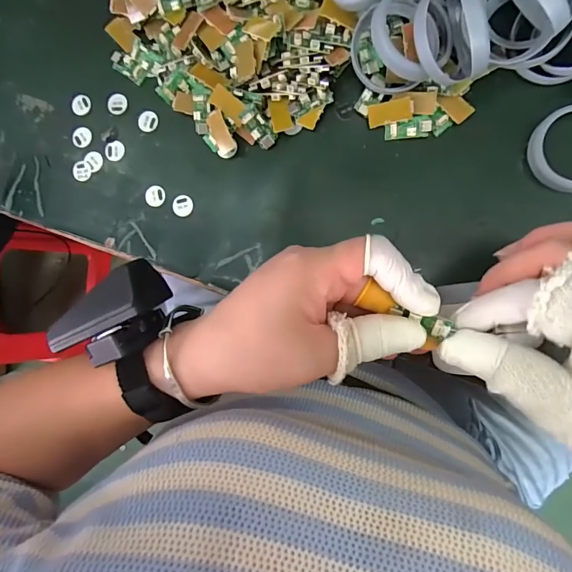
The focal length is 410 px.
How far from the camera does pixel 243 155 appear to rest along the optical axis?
32.2cm

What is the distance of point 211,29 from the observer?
31.8 cm

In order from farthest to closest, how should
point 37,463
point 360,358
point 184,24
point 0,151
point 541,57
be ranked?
1. point 0,151
2. point 184,24
3. point 541,57
4. point 37,463
5. point 360,358

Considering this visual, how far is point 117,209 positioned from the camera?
33.9cm

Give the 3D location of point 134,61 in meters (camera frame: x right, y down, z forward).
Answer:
(-0.127, -0.188, 0.339)

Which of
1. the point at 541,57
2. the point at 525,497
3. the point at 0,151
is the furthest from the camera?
the point at 525,497

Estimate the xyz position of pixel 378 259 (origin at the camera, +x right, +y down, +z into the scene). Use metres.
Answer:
(0.045, -0.013, 0.199)

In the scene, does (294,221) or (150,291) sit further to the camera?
(294,221)

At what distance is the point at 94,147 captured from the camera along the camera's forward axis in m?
0.348

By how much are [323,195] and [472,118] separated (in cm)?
12.0

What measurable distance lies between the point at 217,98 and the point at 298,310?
0.200m

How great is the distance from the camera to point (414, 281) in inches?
8.00

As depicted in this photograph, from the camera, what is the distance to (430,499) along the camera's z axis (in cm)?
18.9

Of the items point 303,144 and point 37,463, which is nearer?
point 37,463

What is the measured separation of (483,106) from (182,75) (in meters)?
0.230

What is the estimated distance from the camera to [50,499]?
25.4cm

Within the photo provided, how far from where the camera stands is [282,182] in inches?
12.42

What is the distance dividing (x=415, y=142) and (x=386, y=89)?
0.144 feet

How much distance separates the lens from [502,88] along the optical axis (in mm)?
290

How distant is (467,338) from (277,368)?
3.80 inches

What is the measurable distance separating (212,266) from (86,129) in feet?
0.549

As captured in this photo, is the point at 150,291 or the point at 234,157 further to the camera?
the point at 234,157

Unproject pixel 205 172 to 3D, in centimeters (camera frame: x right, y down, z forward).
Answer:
(-6.5, -9.2, 32.8)
